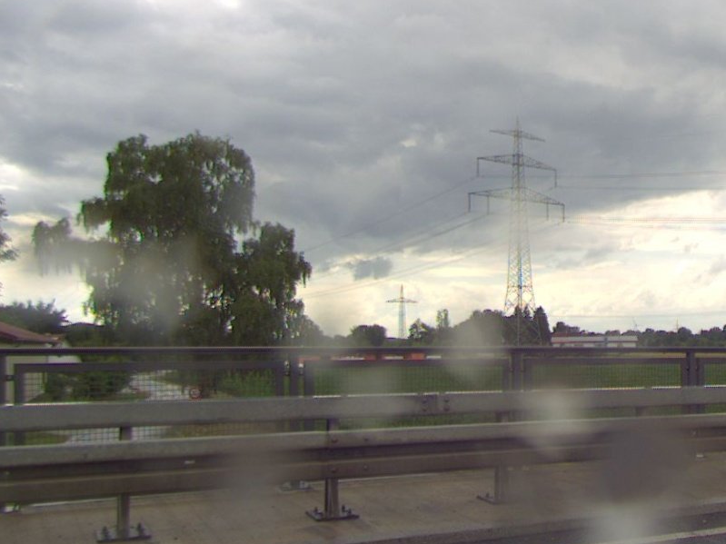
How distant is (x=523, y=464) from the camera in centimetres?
800

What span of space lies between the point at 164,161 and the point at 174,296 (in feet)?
22.3

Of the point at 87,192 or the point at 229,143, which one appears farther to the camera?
the point at 229,143

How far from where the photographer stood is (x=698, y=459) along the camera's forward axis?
26.9 ft

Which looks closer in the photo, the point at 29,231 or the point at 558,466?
the point at 558,466

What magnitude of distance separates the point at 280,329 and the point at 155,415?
4519 cm

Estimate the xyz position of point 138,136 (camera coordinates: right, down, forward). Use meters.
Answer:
(-11.73, -6.98, 52.94)

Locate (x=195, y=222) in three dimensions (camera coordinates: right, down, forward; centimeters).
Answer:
(-818, -235, 4897)

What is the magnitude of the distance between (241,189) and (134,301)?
7896mm

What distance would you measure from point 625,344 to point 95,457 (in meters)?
4.94

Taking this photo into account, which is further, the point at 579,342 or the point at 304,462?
the point at 579,342

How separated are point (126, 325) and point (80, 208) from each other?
6.49m

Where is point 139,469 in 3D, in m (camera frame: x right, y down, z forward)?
(-1.32, 1.16, 5.85)

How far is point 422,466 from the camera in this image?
6325 mm

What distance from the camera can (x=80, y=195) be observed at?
46.4 m

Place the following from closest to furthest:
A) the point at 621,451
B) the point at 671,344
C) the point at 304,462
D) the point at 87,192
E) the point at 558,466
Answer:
the point at 304,462
the point at 621,451
the point at 558,466
the point at 671,344
the point at 87,192

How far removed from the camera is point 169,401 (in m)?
6.06

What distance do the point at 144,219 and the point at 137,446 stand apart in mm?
44687

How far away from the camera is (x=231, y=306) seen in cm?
4699

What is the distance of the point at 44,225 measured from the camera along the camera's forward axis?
4971cm

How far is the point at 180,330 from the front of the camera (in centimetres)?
4848

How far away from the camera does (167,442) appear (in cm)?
583

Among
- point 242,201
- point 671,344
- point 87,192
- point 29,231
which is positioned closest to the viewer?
point 671,344
